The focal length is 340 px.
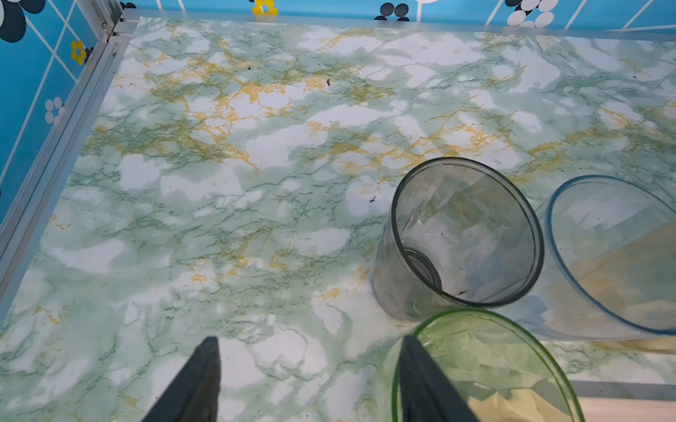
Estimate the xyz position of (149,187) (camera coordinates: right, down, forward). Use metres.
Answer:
(-0.201, -0.024, 0.347)

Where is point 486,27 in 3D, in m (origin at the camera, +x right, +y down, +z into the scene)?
(0.213, -0.251, 0.492)

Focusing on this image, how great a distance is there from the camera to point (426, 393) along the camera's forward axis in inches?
3.10

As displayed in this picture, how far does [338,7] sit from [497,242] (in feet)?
1.313

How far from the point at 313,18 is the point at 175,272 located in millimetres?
371

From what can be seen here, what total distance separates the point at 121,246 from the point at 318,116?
0.248 m

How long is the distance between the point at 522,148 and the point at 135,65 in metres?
0.489

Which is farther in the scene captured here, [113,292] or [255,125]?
[255,125]

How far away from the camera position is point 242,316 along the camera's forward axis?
313 mm

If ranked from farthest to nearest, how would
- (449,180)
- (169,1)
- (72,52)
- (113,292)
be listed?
(169,1) > (72,52) > (113,292) > (449,180)

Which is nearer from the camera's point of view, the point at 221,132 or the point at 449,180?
the point at 449,180

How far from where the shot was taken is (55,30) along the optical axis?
0.385 metres

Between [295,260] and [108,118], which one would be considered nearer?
[295,260]

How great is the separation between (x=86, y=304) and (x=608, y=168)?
55.1 cm

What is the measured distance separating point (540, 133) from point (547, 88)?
2.99 inches

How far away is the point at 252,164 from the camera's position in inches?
14.55

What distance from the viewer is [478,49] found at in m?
0.469

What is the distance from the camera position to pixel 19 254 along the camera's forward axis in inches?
12.60

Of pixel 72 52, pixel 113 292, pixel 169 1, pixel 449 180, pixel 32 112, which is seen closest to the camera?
pixel 449 180

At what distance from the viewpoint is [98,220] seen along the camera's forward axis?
1.079 feet

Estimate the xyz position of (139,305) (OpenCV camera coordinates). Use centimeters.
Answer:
(-18.0, 7.9, 30.7)

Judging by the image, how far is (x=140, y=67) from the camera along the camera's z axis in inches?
15.97

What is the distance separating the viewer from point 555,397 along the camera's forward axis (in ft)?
0.609
